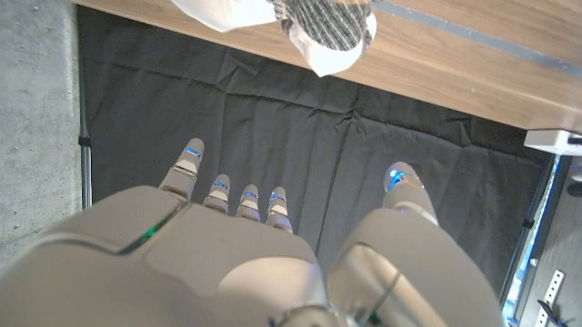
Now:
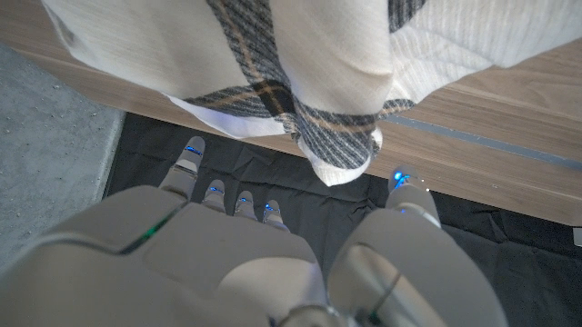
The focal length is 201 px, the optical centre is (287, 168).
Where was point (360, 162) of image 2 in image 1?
[353, 43]
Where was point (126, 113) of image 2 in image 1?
[77, 8]
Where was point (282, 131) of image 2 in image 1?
[272, 17]
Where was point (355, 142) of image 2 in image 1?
[349, 17]
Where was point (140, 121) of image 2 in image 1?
[97, 19]
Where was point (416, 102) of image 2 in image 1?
out of view
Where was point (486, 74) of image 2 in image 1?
out of view
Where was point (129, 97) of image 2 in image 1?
out of view
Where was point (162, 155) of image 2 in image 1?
[135, 64]
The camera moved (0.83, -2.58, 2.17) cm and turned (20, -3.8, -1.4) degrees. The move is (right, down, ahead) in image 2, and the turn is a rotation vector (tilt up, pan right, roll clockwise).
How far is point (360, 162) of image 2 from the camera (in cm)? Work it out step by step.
In image 1: (353, 43)
Lens distortion: small, but non-square pixels can throw off triangulation
Estimated depth ≈ 15.6 cm
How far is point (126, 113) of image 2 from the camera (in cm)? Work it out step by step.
In image 1: (77, 8)
Lens distortion: small, but non-square pixels can throw off triangulation
Estimated depth ≈ 61.4 cm
